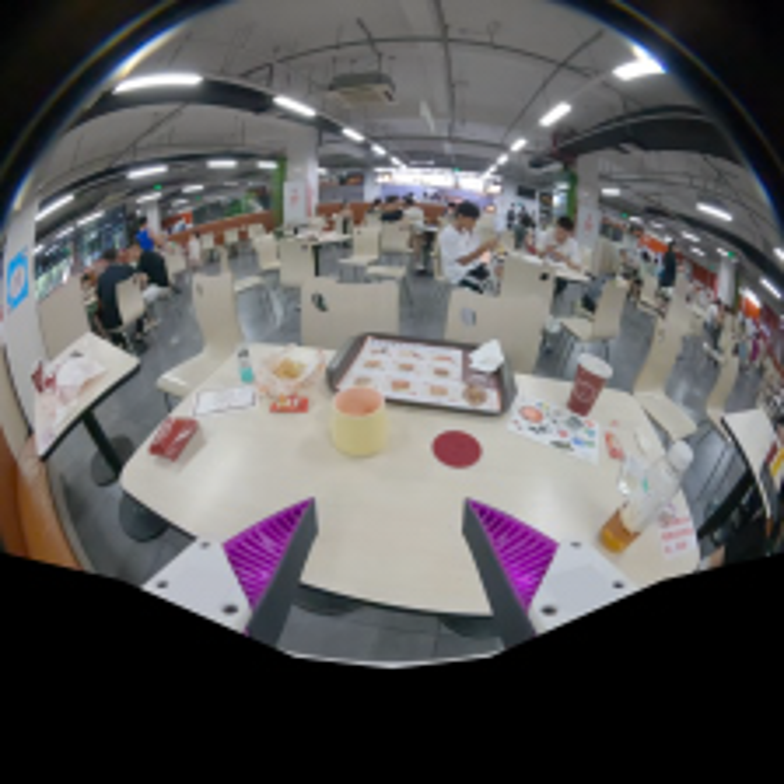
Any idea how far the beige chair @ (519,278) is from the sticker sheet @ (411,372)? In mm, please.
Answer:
1412
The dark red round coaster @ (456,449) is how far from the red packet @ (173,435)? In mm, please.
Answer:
544
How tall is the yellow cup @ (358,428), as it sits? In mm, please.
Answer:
90
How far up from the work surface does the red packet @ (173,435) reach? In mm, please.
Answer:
49
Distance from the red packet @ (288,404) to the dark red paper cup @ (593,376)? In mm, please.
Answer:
656
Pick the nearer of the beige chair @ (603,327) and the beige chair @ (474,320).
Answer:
beige chair @ (474,320)
